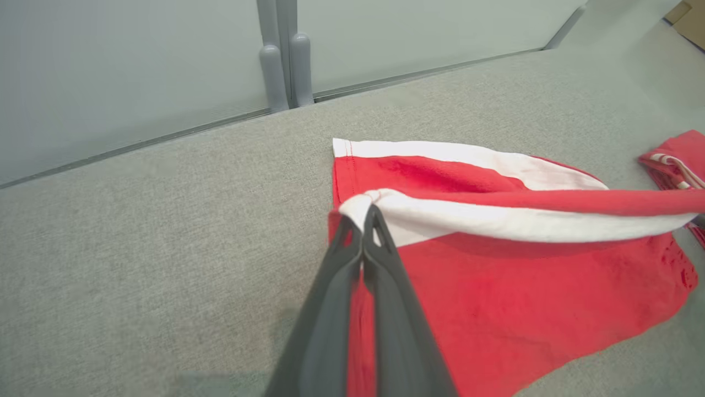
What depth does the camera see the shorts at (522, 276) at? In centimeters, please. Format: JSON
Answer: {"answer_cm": 20.6}
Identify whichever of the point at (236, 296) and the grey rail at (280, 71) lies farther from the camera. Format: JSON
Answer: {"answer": "grey rail at (280, 71)"}
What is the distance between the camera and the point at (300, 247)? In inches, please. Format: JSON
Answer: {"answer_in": 8.0}
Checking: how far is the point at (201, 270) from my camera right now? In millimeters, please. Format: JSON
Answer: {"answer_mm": 186}
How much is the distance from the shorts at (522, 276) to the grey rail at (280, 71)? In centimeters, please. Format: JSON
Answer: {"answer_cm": 52.0}
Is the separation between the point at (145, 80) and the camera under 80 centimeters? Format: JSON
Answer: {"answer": true}
